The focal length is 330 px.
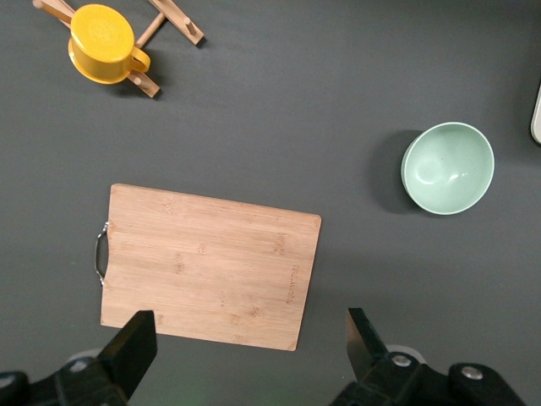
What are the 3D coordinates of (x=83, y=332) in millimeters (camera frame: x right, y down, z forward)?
(-321, 213, 549)

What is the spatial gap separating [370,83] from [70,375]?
0.512 metres

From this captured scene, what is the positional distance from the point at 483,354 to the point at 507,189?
29.9cm

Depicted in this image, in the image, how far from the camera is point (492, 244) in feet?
1.805

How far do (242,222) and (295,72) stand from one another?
0.800 feet

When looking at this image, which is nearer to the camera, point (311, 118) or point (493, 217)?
point (311, 118)

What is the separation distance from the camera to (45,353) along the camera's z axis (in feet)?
1.812

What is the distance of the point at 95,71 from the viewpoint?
0.414 m

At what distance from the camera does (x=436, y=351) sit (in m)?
0.580

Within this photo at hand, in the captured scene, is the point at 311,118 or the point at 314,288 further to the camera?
the point at 314,288

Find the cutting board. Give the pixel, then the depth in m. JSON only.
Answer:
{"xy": [207, 266], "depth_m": 0.528}

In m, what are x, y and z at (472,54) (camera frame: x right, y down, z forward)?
(0.307, -0.233, 0.498)

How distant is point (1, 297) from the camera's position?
53.3 centimetres

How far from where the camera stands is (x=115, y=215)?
509 millimetres

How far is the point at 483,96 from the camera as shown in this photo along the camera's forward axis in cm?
50.9

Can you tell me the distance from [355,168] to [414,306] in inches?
10.36

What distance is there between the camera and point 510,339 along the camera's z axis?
58.3 centimetres
